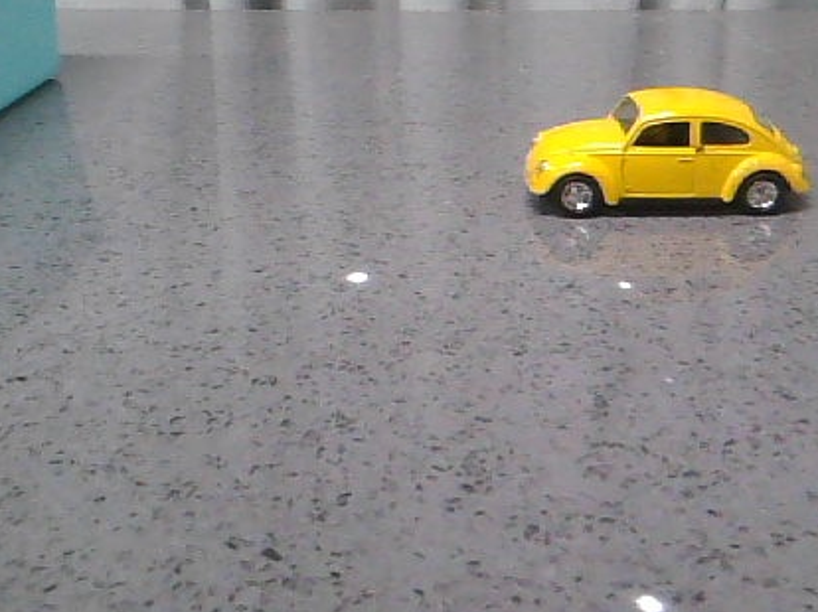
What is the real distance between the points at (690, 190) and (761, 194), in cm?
2.7
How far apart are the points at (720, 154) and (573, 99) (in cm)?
43.4
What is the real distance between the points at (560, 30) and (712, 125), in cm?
43.1
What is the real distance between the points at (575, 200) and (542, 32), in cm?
44.8
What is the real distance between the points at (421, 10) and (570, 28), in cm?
11.6
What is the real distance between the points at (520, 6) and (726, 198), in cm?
47.0
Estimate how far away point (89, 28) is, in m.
0.76
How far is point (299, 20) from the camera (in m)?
0.77
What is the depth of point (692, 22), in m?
0.75
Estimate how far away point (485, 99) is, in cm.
86.5
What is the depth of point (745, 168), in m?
0.35
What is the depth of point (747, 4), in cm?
75.2
